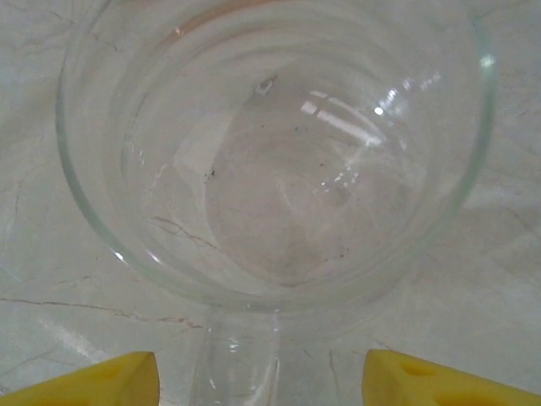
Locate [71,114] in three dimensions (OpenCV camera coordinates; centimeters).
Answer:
(-8.8, -3.9, 18.0)

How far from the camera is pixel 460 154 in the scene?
0.165 meters

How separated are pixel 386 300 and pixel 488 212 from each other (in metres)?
0.051

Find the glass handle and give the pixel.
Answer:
(234,395)

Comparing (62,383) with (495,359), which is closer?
(62,383)

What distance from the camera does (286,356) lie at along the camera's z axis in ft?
0.499

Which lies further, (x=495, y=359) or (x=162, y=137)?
(x=162, y=137)

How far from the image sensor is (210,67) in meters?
0.180

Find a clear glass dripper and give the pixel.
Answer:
(273, 138)

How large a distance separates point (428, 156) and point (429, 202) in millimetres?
19

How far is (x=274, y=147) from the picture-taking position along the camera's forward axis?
0.170 m

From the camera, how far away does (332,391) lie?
149 mm

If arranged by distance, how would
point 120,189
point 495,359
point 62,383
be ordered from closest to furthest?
point 62,383 → point 495,359 → point 120,189

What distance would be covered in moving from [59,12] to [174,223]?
119mm

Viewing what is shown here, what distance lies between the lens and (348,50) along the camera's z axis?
17.8 cm

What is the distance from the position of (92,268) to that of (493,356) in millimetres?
156

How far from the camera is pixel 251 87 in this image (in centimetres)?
17.7

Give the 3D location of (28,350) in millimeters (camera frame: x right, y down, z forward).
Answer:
(-98, 59, 159)

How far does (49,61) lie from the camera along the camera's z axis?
0.612 feet
